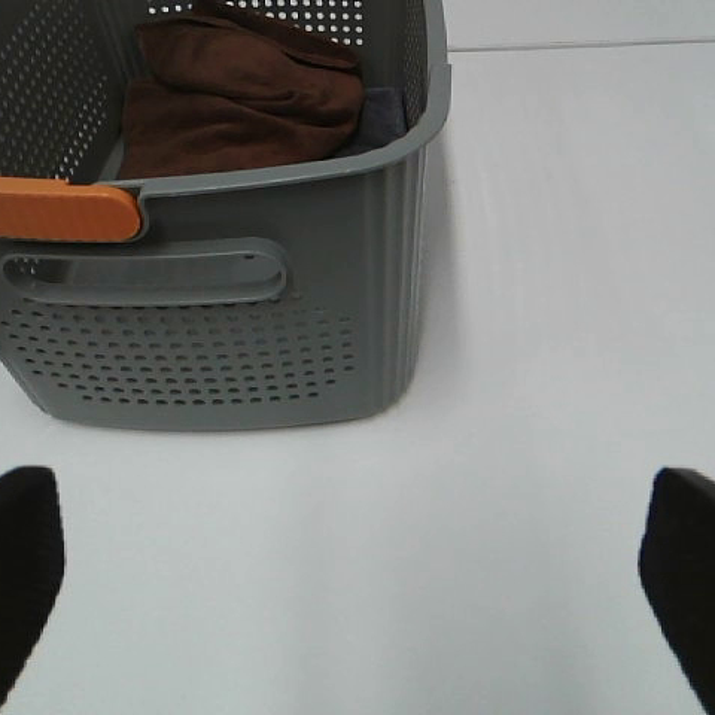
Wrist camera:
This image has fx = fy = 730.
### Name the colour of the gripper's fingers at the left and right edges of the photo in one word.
Black

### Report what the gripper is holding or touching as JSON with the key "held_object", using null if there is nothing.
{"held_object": null}

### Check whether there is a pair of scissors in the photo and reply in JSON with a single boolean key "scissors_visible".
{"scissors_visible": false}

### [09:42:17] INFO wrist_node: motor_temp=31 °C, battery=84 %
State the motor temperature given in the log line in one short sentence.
The motor temperature is 31 °C.

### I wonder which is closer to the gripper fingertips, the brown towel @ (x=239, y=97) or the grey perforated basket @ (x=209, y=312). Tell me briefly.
The grey perforated basket.

